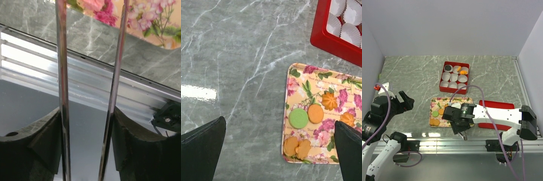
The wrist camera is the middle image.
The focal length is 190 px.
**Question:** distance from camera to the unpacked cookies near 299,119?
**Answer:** 0.406 m.

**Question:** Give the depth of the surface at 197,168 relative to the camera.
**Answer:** 0.105 m.

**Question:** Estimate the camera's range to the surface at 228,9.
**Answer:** 0.413 m.

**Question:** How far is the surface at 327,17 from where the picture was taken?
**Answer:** 0.420 m.

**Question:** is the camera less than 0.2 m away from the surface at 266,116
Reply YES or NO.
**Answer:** NO.

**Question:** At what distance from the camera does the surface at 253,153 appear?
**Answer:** 0.373 m.

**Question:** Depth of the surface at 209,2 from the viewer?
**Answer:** 0.402 m.

